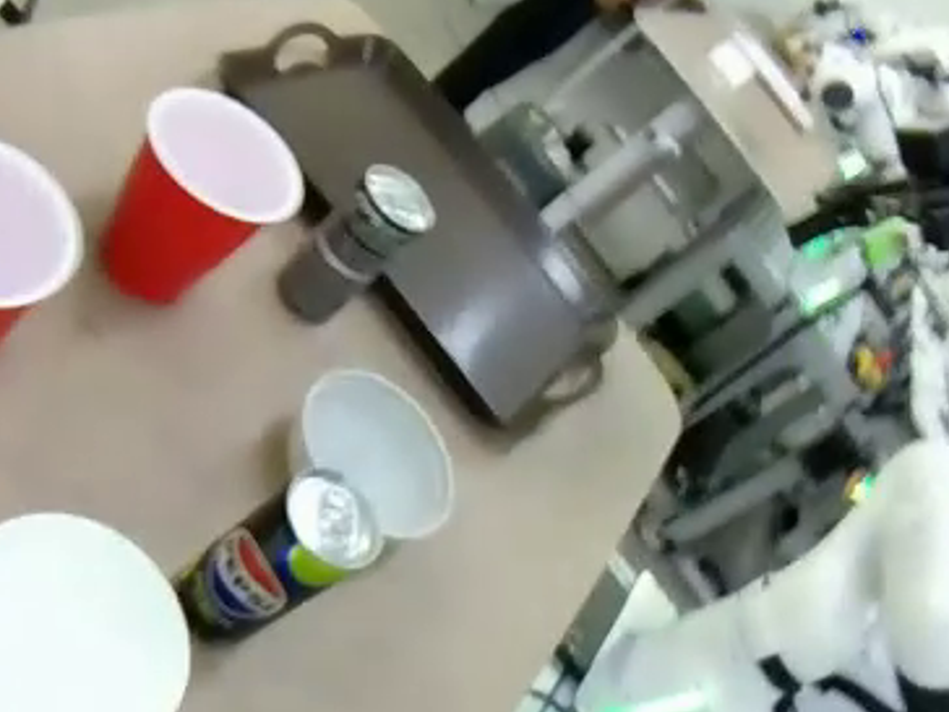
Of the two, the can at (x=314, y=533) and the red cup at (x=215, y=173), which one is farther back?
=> red cup
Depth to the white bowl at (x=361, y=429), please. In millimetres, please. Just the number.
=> 608
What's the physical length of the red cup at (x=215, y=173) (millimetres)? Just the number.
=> 124
